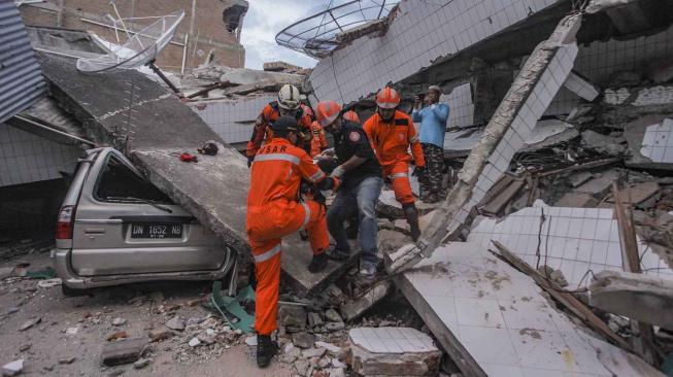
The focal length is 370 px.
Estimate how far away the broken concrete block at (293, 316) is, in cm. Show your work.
Edges: (278, 316), (307, 316)
Physical span ≈ 24.5 cm
Span in the image = 307 − 278 = 29 px
Distance from the camera = focal length × physical span ÷ span in the image = 370 × 24.5 ÷ 29 = 312.6 cm
